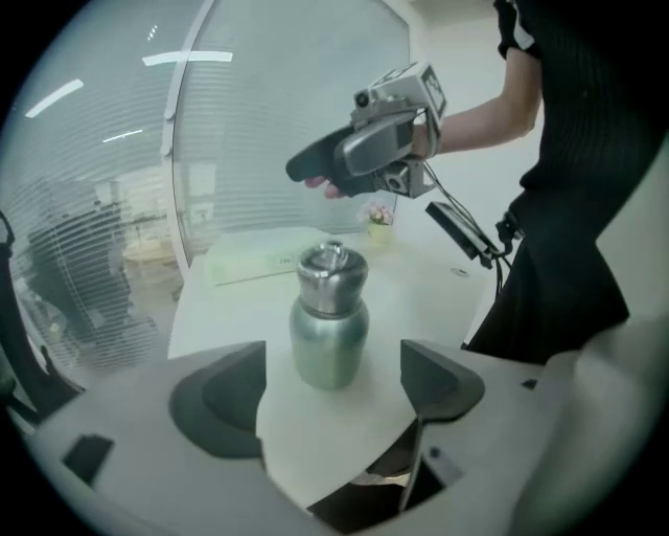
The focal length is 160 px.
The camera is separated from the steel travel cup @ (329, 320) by 112 mm.
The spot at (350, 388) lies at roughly 150 mm from the camera.
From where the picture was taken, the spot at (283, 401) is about 130 mm away.
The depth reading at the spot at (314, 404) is 132 mm.
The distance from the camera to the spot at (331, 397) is 141 mm.
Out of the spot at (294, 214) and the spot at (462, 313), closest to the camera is the spot at (462, 313).
